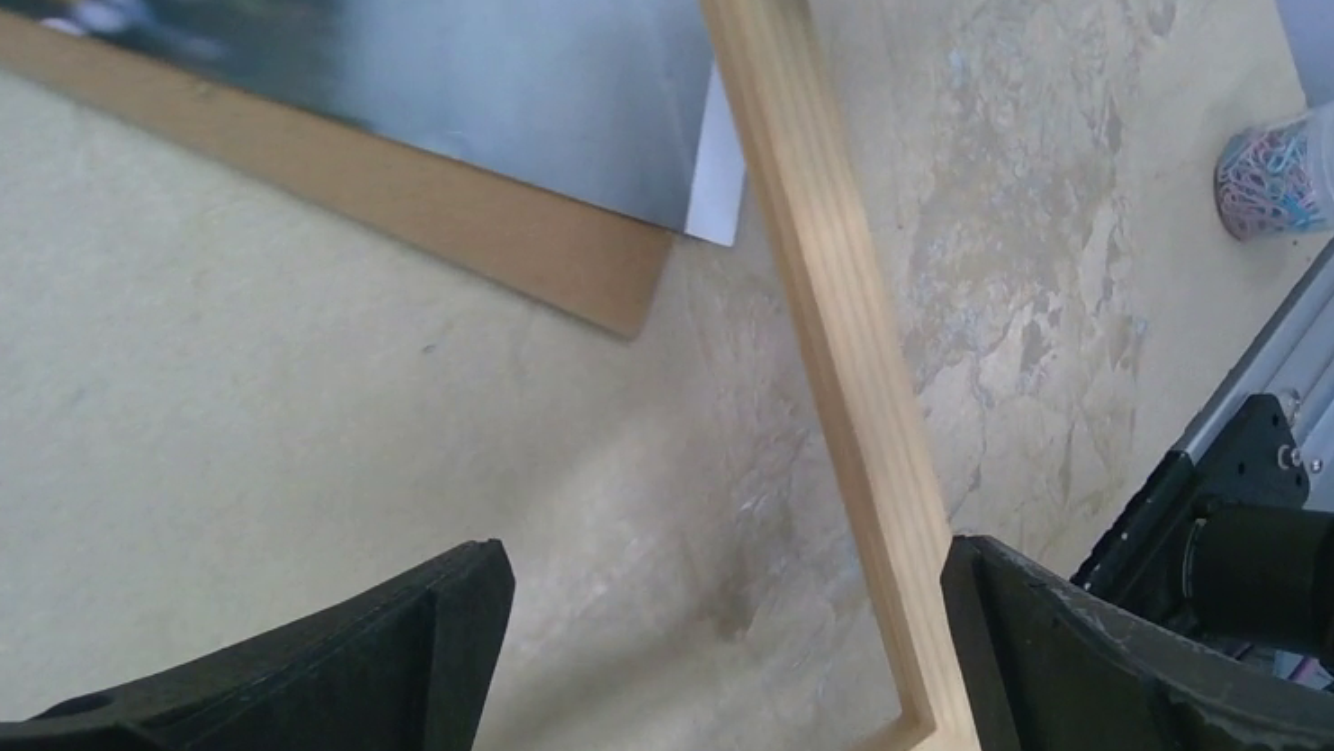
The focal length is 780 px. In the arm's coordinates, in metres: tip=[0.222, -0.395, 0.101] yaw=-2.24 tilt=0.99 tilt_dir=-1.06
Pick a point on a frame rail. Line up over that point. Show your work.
Frame rail: pixel (841, 330)
Spot straight below the gripper: (588, 524)
Gap right in the image ≈ 0.032 m
Gap up in the image ≈ 0.048 m
Image right, in the arm's axes = (cos(yaw), sin(yaw)) = (cos(-2.24), sin(-2.24)) = (-0.620, -0.784)
Image up, in the arm's axes = (-sin(yaw), cos(yaw)) = (0.784, -0.620)
Move = gap right · image right + gap up · image up = 0.032 · (-0.620, -0.784) + 0.048 · (0.784, -0.620) = (0.018, -0.055) m
Target = tip + move = (0.222, -0.395) + (0.018, -0.055) = (0.240, -0.450) m
Length of the move = √(0.018² + (-0.055)²) = 0.058 m
Lined up to begin with (within 0.02 m)? 0.058 ≥ 0.02, so no
